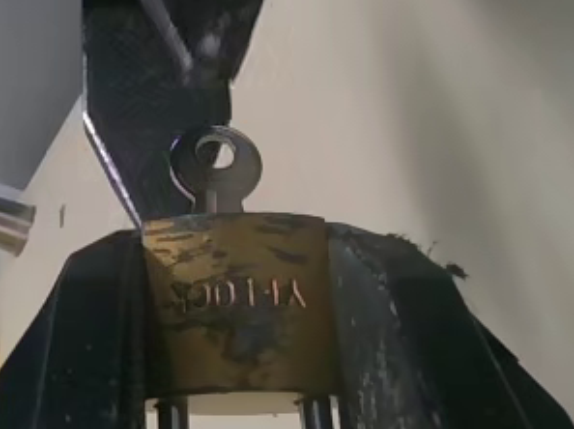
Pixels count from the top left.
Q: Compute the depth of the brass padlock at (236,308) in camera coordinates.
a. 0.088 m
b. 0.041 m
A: a
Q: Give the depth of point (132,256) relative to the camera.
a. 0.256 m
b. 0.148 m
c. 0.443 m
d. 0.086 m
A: d
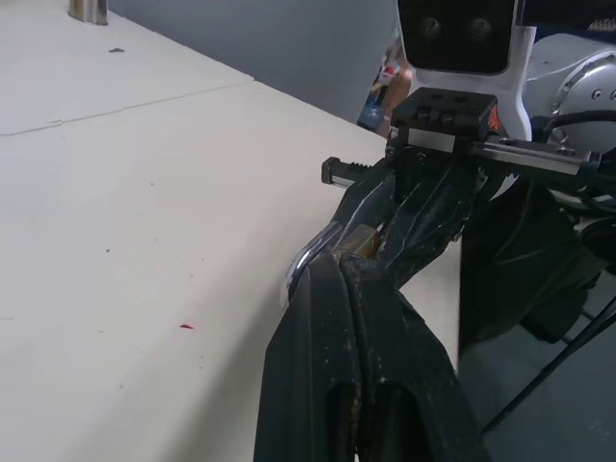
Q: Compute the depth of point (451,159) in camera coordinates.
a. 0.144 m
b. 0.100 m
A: a
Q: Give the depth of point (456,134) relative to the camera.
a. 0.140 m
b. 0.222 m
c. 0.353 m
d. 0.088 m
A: a
